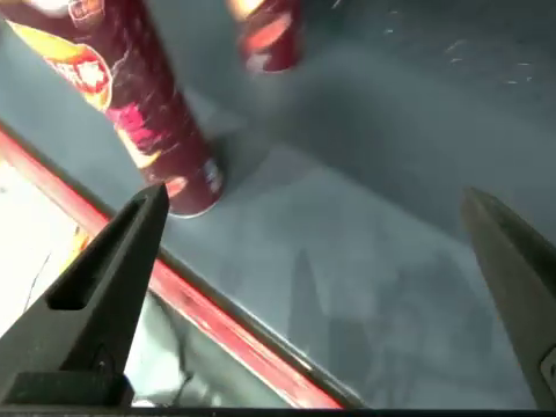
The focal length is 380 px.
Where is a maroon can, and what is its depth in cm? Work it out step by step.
Location: (273, 46)
Edges: (240, 35), (299, 35)
Size in pixels = 299 - 240 = 59 px
Physical size ≈ 5.9 cm
Depth = focal length · physical size / size in pixels = 380 · 5.9 / 59 = 38.0 cm
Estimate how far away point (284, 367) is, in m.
0.27
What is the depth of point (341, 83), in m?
0.40
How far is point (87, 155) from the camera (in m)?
0.37
